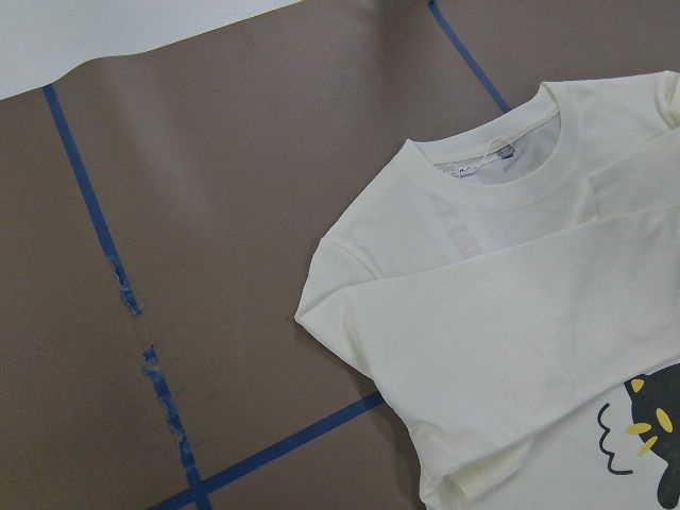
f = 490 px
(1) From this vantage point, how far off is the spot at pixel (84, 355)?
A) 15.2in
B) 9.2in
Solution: A
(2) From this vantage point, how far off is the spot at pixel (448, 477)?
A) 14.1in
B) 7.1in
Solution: A
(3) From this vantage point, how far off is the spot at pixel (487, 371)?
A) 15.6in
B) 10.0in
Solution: A
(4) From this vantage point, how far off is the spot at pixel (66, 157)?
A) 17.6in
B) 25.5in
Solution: A
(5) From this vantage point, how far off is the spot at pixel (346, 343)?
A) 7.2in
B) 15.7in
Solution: B
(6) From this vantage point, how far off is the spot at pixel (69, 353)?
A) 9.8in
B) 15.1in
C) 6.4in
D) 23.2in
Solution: B
